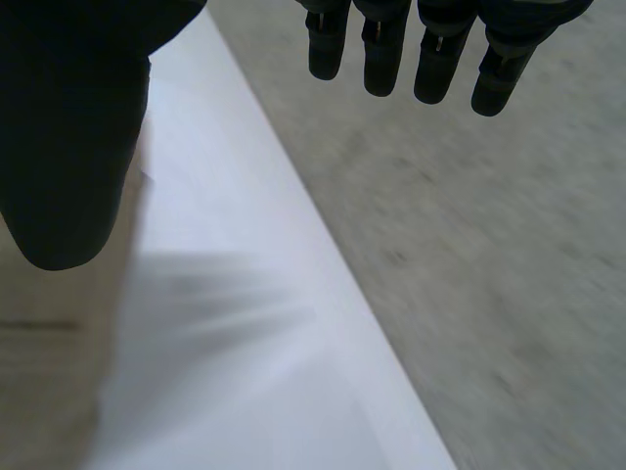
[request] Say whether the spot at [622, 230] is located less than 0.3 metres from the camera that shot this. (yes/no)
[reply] No
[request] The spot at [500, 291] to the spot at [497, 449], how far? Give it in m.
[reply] 0.200 metres
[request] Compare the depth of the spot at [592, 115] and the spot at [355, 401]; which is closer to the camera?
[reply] The spot at [355, 401]
